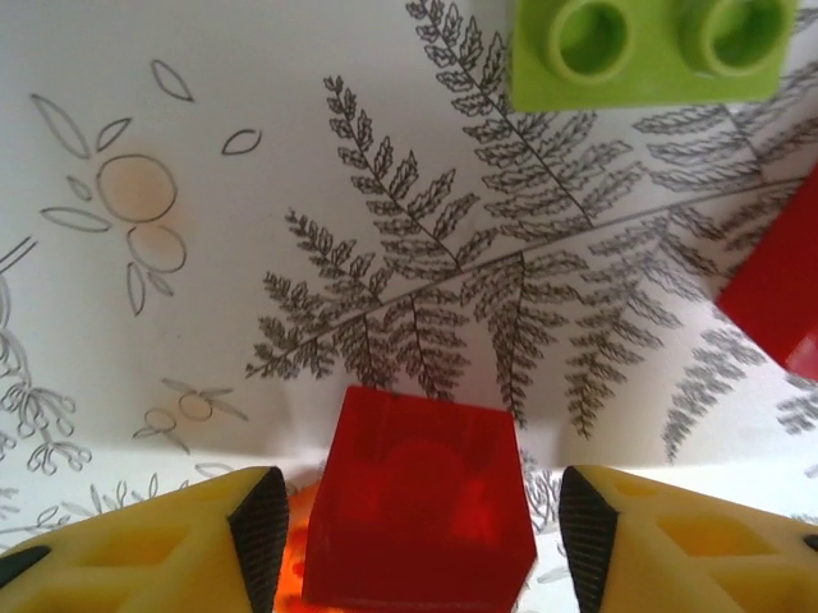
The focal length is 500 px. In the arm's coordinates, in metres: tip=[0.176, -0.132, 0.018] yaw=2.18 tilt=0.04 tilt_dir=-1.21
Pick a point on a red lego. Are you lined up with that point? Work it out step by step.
Red lego: pixel (422, 524)
Spot straight below the gripper: (422, 489)
Error right in the picture ≈ 0.000 m
Error up in the picture ≈ 0.012 m (as if seen from straight overhead; perspective puts the point's pixel below the landing spot)
Picture right, in the arm's axes = (cos(yaw), sin(yaw)) = (cos(2.18), sin(2.18)) = (-0.572, 0.820)
Picture up, in the arm's axes = (-sin(yaw), cos(yaw)) = (-0.820, -0.572)
Move = error right · picture right + error up · picture up = 0.000 · (-0.572, 0.820) + 0.012 · (-0.820, -0.572) = (-0.010, -0.007) m
New position = tip + move = (0.176, -0.132) + (-0.010, -0.007) = (0.166, -0.139) m
Length of the move = √((-0.010)² + (-0.007)²) = 0.012 m
Lined up (within 0.02 m)? 0.012 < 0.02, so yes
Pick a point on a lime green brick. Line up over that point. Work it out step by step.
Lime green brick: pixel (583, 54)
Spot straight below the gripper: (422, 489)
Error right in the picture ≈ 0.020 m
Error up in the picture ≈ 0.073 m
Picture right, in the arm's axes = (cos(yaw), sin(yaw)) = (cos(2.18), sin(2.18)) = (-0.572, 0.820)
Picture up, in the arm's axes = (-sin(yaw), cos(yaw)) = (-0.820, -0.572)
Move = error right · picture right + error up · picture up = 0.020 · (-0.572, 0.820) + 0.073 · (-0.820, -0.572) = (-0.071, -0.025) m
New position = tip + move = (0.176, -0.132) + (-0.071, -0.025) = (0.105, -0.157) m
Length of the move = √((-0.071)² + (-0.025)²) = 0.075 m
Already lined up (within 0.02 m)? 0.075 ≥ 0.02, so no
